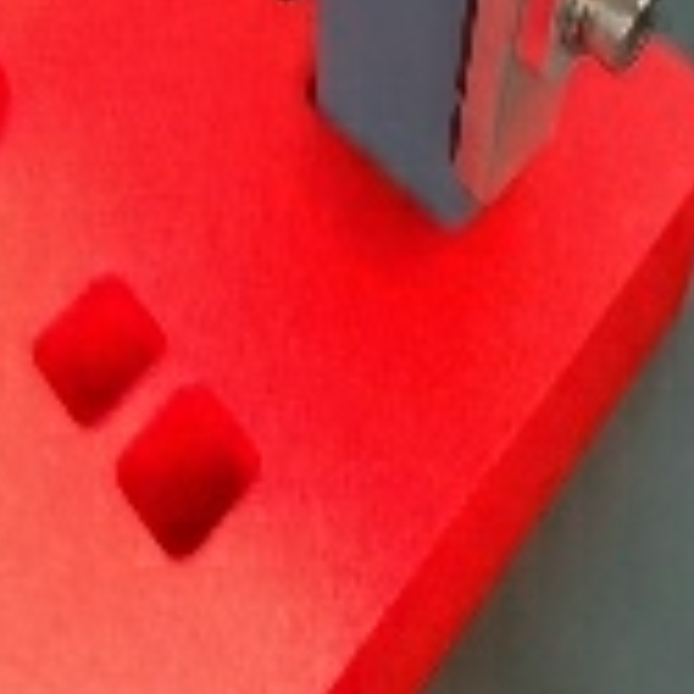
The spot at pixel (674,580) has a depth from the camera of 18.0 centimeters.
In terms of distance to the camera, between the spot at pixel (469,441) and the spot at pixel (213,174) the larger belongs to the spot at pixel (213,174).
The distance between the lens and the spot at pixel (2,52) is 18.3 centimeters.
The estimated depth of the spot at pixel (513,363) from the camera is 14.5 centimeters.
